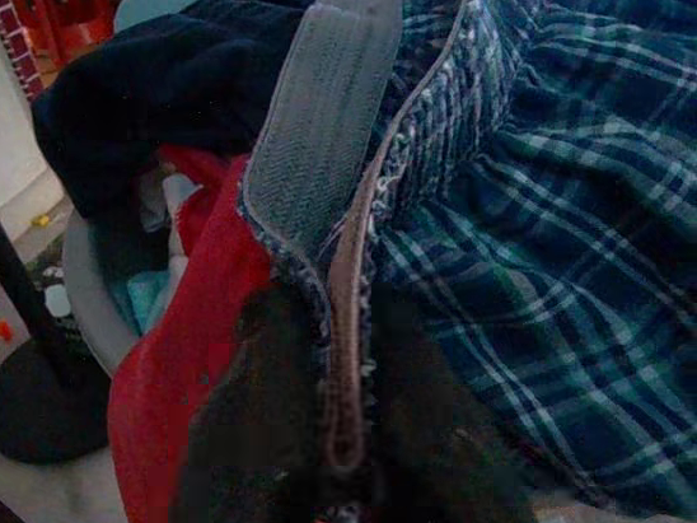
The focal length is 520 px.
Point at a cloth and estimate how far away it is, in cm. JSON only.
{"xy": [186, 78], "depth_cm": 16.6}
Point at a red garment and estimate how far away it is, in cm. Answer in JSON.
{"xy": [167, 377], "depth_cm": 13.8}
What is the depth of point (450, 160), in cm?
12.0
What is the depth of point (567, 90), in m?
0.129
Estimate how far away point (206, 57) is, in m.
0.163
